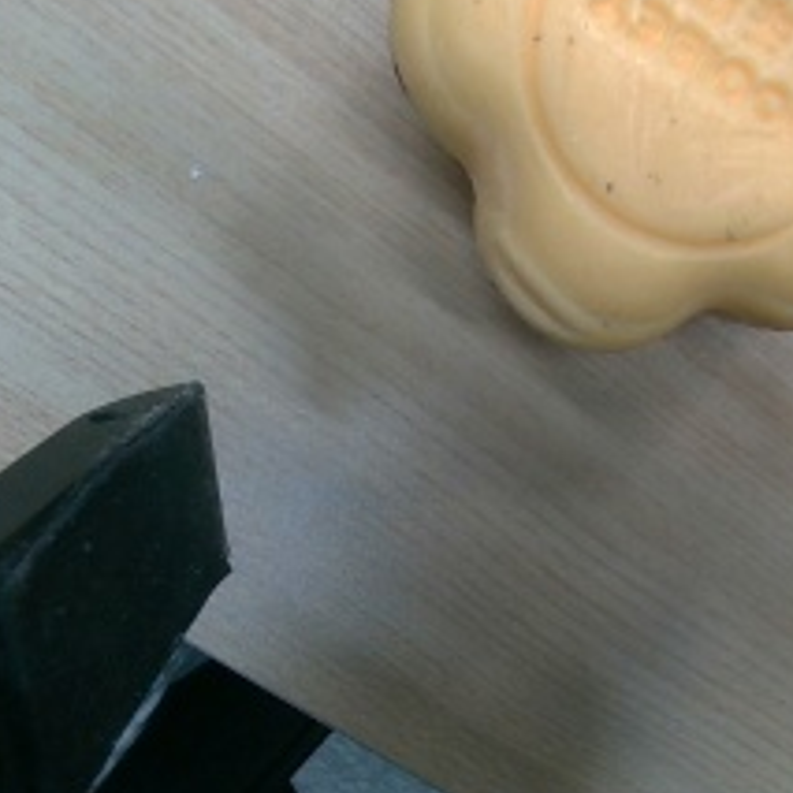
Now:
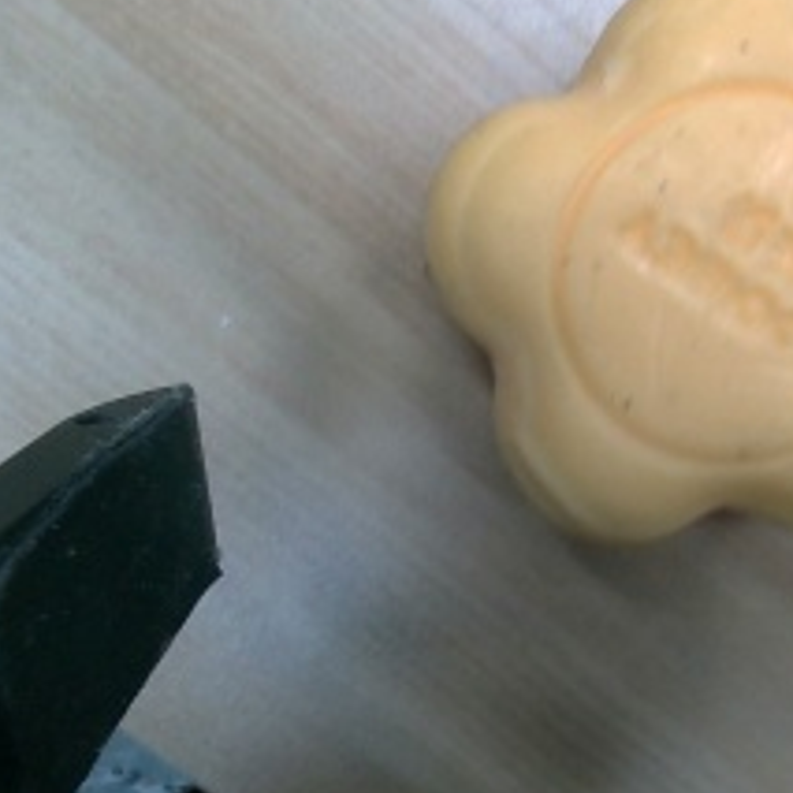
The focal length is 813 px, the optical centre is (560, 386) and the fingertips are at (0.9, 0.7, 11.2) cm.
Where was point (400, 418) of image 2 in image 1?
[382, 264]
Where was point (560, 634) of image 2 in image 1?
[557, 478]
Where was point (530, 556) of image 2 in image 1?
[522, 400]
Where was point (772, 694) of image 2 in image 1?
[772, 527]
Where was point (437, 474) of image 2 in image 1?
[423, 321]
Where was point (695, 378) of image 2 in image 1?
[677, 157]
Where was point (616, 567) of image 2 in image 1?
[608, 406]
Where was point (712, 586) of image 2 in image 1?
[708, 419]
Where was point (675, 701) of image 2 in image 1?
[677, 542]
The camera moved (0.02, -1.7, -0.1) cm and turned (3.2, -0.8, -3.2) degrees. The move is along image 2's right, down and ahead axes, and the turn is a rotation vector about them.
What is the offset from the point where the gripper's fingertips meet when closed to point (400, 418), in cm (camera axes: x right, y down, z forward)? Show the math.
Same point in image 1: (382, 264)
Lens distortion: small
Corrected for the turn = (382, 264) rotated by (-3.2, 0.8, 3.2) degrees = (401, 301)
Shift in y = 301 - 418 = -117 px
Pixels from centre = 301 - 386 = -85 px
Depth = (focal length · move down - pixels from centre · move ahead) / shift = (813 · (-1.7) - (-85) · (-0.1)) / (-117) = (-1382.1 - 8.5) / (-117) = -1390.6 / (-117) = 11.9 cm
Right of the camera = (x - centre x) · depth / focal length = (400 - 560) · 11.9 / 813 = -2.3 cm
Down from the camera = (y - centre y) · depth / focal length = (418 - 386) · 11.9 / 813 = 0.5 cm
From the fingertips = (right, down, depth) - fingertips = (-2.3, 0.5, 11.9) - (0.9, 0.7, 11.2) = (-3.2, -0.2, 0.7) cm
Between the fingers? maybe
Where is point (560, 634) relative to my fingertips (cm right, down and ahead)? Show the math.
Same point in image 1: (557, 478)
Lens distortion: small
Corrected for the turn = (557, 478) rotated by (-3.2, 0.8, 3.2) degrees = (562, 524)
Shift in y = 524 - 634 = -110 px
Pixels from centre = 524 - 386 = 138 px
Depth = (focal length · move down - pixels from centre · move ahead) / shift = (813 · (-1.7) - 138 · (-0.1)) / (-110) = (-1382.1 - (-13.8)) / (-110) = -1368.3 / (-110) = 12.4 cm
Right of the camera = (x - centre x) · depth / focal length = (560 - 560) · 12.4 / 813 = 0.0 cm
Down from the camera = (y - centre y) · depth / focal length = (634 - 386) · 12.4 / 813 = 3.8 cm
From the fingertips = (right, down, depth) - fingertips = (0.0, 3.8, 12.4) - (0.9, 0.7, 11.2) = (-0.9, 3.1, 1.2) cm
Between the fingers? no
